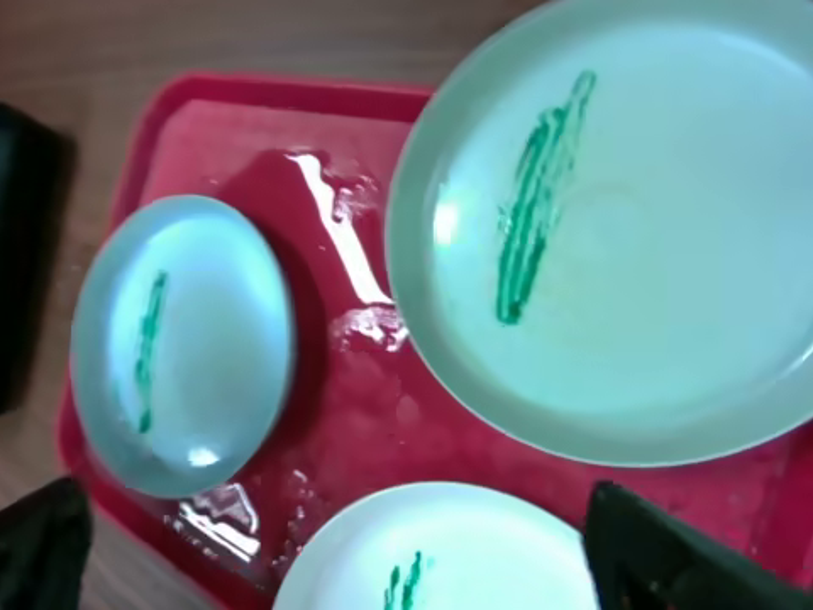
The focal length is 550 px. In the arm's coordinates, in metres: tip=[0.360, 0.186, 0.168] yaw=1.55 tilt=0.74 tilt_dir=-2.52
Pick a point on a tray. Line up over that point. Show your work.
Tray: at (283, 146)
Going straight down, the gripper lands at: (517, 432)
Gap right in the picture ≈ -0.133 m
Gap up in the picture ≈ 0.160 m
Picture right, in the arm's axes = (cos(yaw), sin(yaw)) = (cos(1.55), sin(1.55)) = (0.021, 1.000)
Picture up, in the arm's axes = (-sin(yaw), cos(yaw)) = (-1.000, 0.021)
Move = gap right · picture right + gap up · picture up = -0.133 · (0.021, 1.000) + 0.160 · (-1.000, 0.021) = (-0.163, -0.130) m
Goal = tip + move = (0.360, 0.186) + (-0.163, -0.130) = (0.197, 0.056) m
Length of the move = √((-0.163)² + (-0.130)²) = 0.208 m
Lined up already (within 0.02 m)? 0.208 ≥ 0.02, so no
